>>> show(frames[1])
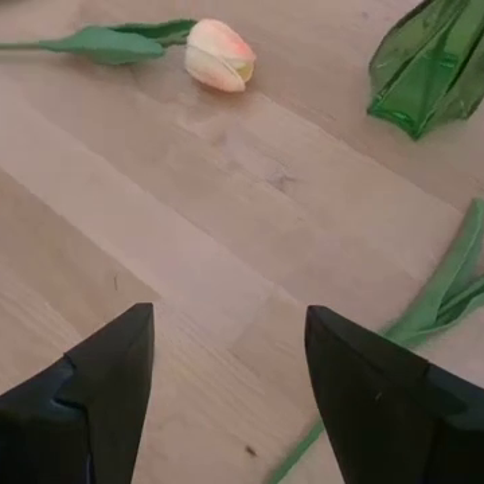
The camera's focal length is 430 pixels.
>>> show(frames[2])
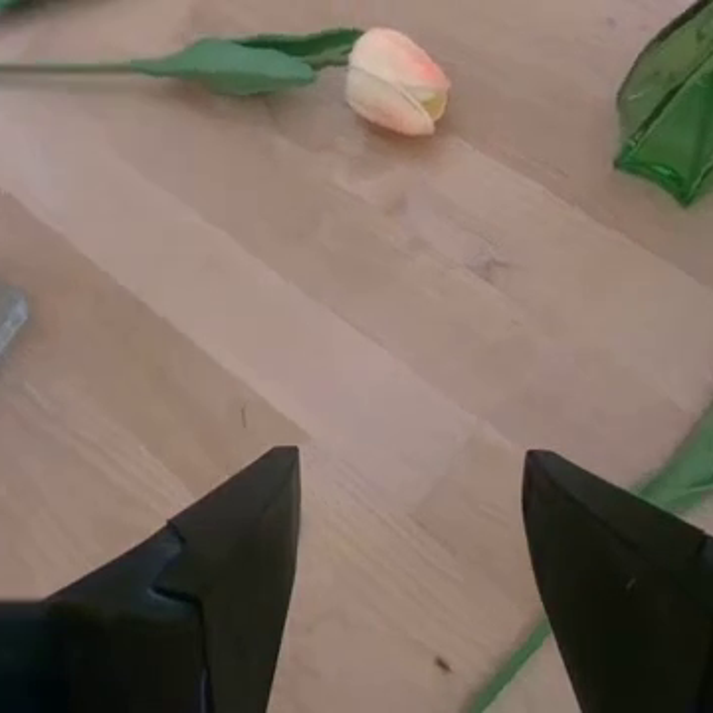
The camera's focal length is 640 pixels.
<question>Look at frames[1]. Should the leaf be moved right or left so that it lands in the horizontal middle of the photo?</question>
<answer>right</answer>
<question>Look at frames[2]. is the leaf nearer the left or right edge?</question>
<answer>left</answer>
